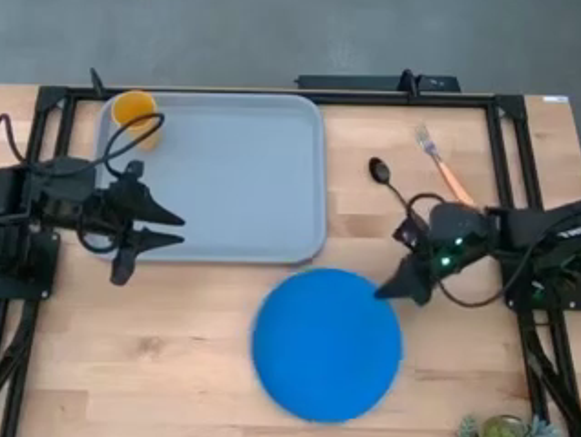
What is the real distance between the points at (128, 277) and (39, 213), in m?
0.147
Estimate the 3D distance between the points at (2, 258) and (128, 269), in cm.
26.0
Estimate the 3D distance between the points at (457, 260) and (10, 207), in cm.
65.1
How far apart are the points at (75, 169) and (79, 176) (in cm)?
1.1
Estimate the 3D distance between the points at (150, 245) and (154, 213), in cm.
4.9
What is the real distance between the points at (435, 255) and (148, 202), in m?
0.451
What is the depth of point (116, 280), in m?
0.793
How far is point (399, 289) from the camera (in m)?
0.952
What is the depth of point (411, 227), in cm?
90.7
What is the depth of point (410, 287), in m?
0.867
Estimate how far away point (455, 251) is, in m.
0.904
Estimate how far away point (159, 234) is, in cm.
83.9
